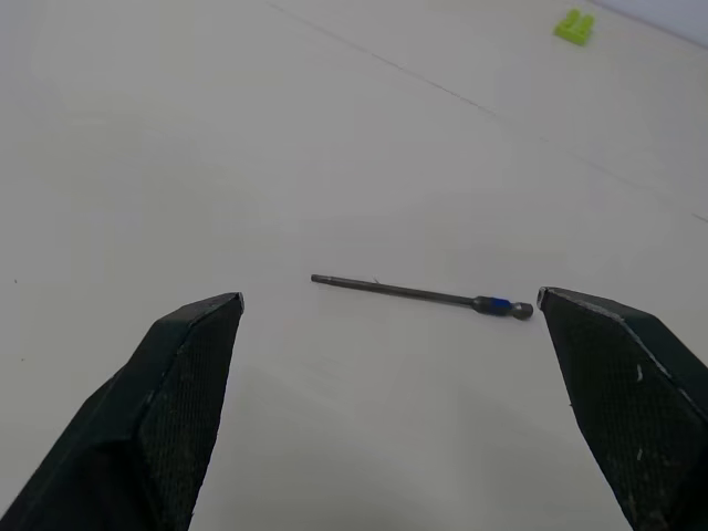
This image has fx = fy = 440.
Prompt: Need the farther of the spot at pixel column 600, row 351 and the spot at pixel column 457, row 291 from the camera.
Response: spot at pixel column 457, row 291

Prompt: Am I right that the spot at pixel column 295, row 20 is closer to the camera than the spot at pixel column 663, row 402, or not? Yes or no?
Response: No

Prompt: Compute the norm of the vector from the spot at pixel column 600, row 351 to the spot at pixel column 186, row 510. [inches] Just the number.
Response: 2.9

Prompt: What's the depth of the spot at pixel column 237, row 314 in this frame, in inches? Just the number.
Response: 3.9

